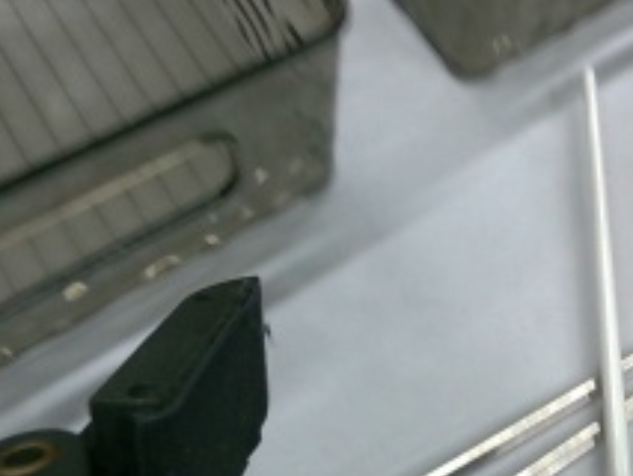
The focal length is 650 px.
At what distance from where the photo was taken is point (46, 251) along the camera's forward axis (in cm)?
20.1

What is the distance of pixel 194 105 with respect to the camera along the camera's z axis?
13.6 cm

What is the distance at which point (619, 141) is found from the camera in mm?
217

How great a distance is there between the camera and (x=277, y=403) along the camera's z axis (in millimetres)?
187

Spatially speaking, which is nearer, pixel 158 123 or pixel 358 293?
pixel 158 123

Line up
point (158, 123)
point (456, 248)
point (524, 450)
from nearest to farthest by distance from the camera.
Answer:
point (158, 123) → point (524, 450) → point (456, 248)

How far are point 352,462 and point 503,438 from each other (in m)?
0.045

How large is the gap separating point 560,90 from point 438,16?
0.052 metres

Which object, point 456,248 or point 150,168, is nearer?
point 150,168

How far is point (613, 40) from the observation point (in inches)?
9.17

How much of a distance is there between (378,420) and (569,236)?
87 millimetres

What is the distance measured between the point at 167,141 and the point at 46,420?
94 mm

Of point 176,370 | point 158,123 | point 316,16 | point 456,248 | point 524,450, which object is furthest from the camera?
point 456,248

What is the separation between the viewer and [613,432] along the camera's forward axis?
180 millimetres

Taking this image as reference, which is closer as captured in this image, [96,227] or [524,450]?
[524,450]

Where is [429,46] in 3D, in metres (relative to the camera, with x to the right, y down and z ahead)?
(0.041, -0.069, 0.233)

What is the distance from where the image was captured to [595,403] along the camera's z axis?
0.184 metres

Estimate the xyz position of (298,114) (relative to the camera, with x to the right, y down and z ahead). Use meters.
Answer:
(-0.004, -0.030, 0.162)

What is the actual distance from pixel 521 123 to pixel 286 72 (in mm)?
110

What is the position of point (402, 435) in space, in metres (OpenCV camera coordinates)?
(0.025, 0.057, 0.182)

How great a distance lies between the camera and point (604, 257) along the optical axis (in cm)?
20.1

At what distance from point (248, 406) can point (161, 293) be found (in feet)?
0.367

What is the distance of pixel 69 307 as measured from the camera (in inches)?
7.08
